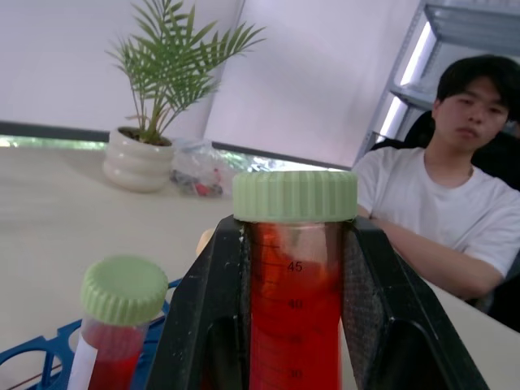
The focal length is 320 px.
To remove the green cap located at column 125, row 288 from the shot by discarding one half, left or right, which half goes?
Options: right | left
left
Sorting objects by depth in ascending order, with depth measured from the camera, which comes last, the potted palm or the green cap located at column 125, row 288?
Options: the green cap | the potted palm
the potted palm
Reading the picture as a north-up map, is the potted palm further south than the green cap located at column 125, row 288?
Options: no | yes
no
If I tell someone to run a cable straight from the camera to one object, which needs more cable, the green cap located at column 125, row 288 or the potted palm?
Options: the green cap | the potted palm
the potted palm
